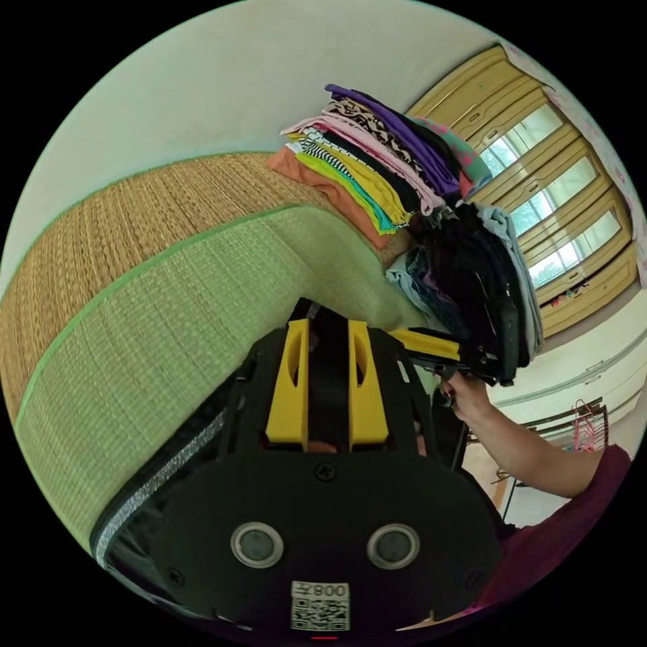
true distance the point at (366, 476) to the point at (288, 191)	62.8 cm
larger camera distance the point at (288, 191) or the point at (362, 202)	The point at (362, 202)
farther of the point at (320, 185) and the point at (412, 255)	The point at (412, 255)
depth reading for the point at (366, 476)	4.5 cm
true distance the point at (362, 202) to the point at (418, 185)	19.8 cm
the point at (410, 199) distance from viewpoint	48.4 cm
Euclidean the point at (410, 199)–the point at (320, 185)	29.8 cm
